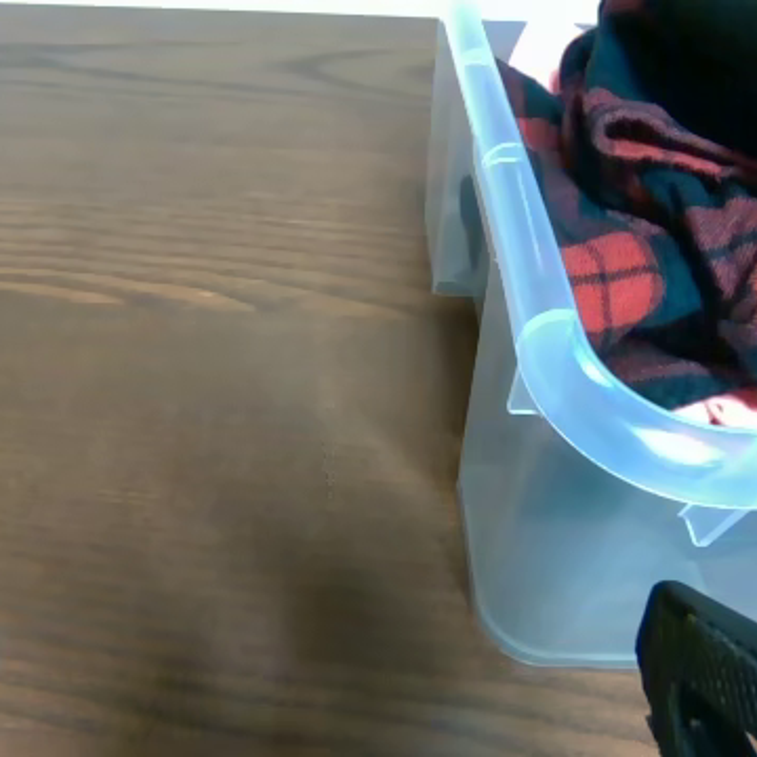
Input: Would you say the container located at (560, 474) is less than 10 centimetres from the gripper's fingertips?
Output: Yes.
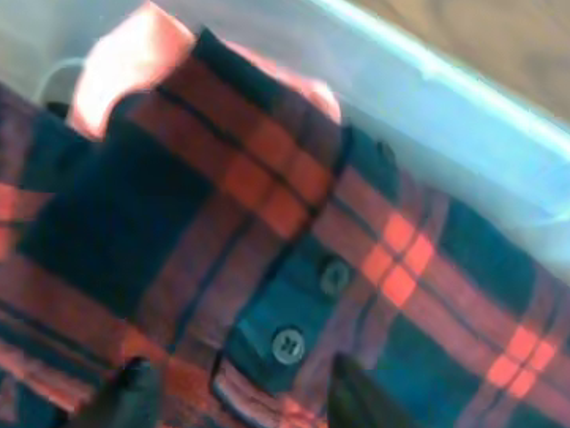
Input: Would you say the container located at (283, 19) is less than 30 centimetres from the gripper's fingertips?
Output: Yes.
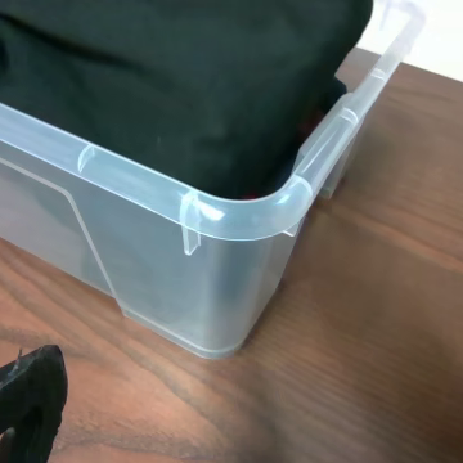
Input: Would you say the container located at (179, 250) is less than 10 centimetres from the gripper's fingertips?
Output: Yes.
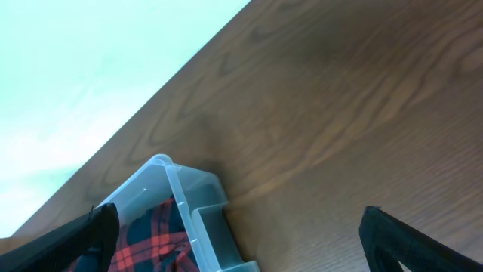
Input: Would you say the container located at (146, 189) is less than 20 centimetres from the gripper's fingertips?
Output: No.
